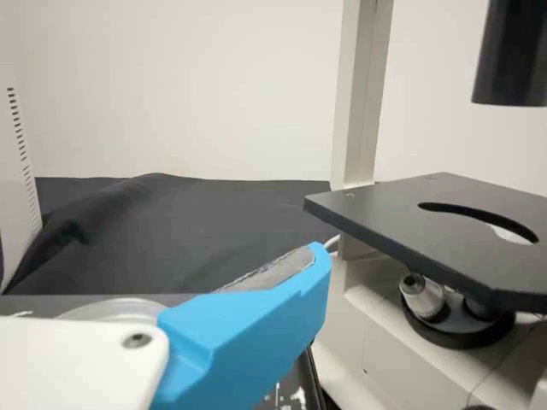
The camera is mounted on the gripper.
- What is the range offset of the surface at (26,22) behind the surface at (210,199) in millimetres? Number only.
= 158
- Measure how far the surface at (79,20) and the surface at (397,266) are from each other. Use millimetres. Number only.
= 1197
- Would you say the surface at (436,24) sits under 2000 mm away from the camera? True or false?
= True
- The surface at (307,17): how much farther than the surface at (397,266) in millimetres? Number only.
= 717
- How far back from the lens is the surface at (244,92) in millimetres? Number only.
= 1161
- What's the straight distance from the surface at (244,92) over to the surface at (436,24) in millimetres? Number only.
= 559
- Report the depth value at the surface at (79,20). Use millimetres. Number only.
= 1120
